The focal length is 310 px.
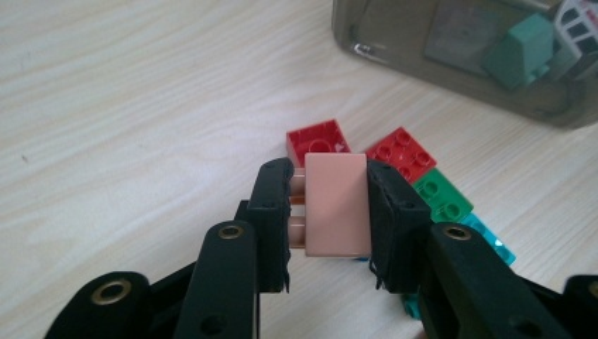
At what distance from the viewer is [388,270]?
0.082 meters

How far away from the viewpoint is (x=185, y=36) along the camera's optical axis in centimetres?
23.5

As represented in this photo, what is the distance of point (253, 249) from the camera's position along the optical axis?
0.068 m

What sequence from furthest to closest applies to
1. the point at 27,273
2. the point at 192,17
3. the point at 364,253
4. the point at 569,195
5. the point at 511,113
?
the point at 192,17 > the point at 511,113 > the point at 569,195 > the point at 27,273 > the point at 364,253

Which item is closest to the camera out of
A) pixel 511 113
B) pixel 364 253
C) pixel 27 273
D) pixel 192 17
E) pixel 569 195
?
pixel 364 253

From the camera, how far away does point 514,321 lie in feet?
0.161

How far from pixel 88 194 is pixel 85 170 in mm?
17

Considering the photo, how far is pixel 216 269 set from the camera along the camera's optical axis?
62 mm

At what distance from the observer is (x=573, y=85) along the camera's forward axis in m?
0.179

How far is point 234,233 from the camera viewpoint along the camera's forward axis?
0.076m

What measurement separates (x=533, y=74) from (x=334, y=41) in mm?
134

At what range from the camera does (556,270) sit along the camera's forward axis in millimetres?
179

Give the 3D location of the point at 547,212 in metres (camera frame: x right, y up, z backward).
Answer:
(0.158, -0.027, -0.192)

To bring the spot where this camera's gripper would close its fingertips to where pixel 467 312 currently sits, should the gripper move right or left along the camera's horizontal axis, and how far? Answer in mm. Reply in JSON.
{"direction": "right", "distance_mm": 21}

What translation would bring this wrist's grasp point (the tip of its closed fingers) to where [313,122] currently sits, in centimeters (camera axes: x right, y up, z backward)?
(0.1, 4.0, -9.7)

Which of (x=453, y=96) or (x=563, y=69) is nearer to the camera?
(x=563, y=69)

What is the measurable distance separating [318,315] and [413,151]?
108mm

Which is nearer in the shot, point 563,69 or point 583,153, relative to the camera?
point 563,69

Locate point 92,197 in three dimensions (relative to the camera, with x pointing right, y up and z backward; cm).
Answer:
(-12.5, -1.6, -18.4)

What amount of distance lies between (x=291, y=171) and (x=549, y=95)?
18.4 centimetres

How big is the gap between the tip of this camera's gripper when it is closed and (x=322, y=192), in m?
0.007

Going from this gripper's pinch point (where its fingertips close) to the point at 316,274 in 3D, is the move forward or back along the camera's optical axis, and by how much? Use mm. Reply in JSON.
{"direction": "forward", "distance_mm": 59}

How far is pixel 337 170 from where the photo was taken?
0.365 ft

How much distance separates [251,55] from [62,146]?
141 millimetres

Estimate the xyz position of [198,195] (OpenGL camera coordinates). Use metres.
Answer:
(-0.062, -0.016, -0.187)

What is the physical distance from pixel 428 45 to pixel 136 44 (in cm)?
21.0

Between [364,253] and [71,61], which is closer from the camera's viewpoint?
[364,253]
